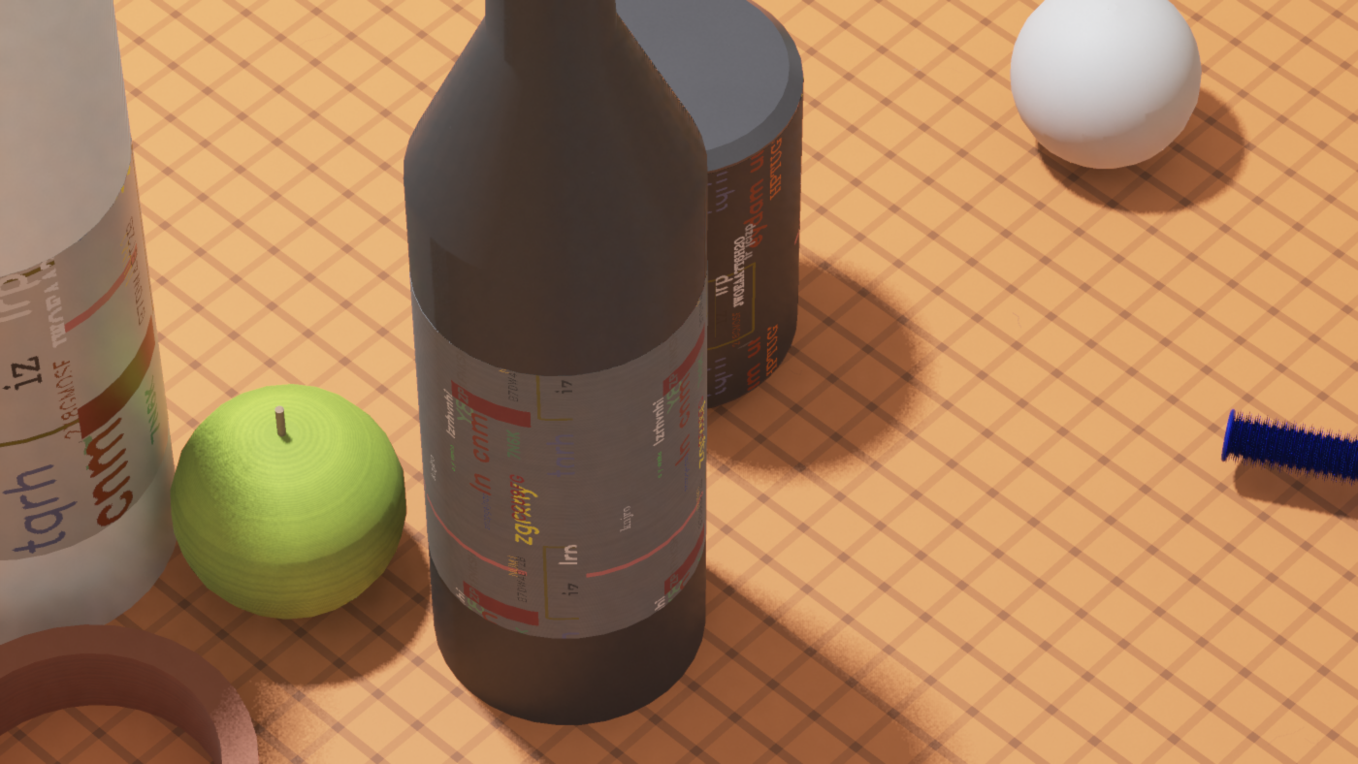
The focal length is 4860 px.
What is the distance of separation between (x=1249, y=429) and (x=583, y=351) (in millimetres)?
246

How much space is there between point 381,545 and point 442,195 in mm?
166

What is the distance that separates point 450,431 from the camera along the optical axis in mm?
1251

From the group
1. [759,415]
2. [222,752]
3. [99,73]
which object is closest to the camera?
[99,73]

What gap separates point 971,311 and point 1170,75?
91mm

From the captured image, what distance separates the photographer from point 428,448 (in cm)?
127.4

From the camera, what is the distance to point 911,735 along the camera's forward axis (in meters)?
1.328

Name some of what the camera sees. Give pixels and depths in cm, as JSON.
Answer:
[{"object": "ball", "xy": [1106, 79], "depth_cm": 141.8}]

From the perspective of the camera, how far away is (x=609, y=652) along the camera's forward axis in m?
1.307

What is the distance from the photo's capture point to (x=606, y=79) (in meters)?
1.168

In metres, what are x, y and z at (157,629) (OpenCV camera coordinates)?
(-0.145, 0.069, 1.351)

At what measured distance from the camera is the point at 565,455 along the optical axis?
4.064 ft

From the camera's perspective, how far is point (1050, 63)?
1.425 meters

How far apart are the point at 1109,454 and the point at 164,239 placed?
0.944 feet

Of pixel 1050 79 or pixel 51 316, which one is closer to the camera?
pixel 51 316

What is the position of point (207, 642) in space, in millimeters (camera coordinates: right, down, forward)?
(-131, 72, 1348)

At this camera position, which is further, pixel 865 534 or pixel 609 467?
pixel 865 534

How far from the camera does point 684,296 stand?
47.94 inches
